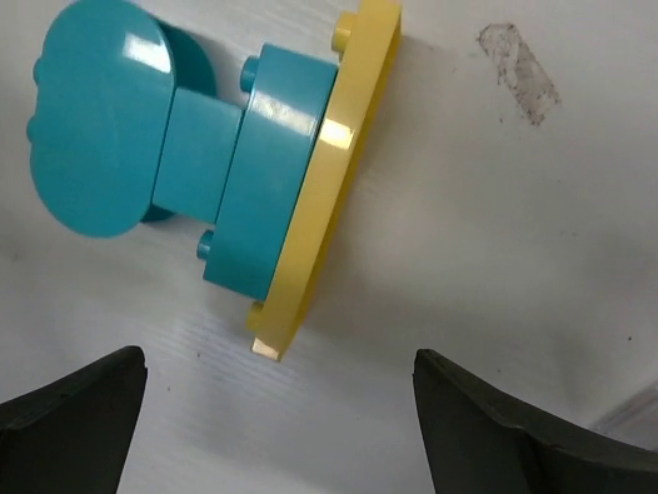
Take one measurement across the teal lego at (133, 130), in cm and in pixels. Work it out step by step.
Physical span ~ 7.6 cm
Edge pixels: (37, 100), (300, 183)
Span in pixels = sqrt((300 - 37)**2 + (183 - 100)**2) = 276 px
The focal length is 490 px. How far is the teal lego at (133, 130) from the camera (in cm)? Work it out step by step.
Depth = focal length * physical span / span in pixels = 490 * 7.6 / 276 = 13.5 cm
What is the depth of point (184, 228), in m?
0.168
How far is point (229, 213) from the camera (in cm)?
13.0
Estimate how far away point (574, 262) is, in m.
0.147
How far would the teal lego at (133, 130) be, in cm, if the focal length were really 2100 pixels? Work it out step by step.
Depth = focal length * physical span / span in pixels = 2100 * 7.6 / 276 = 57.8 cm
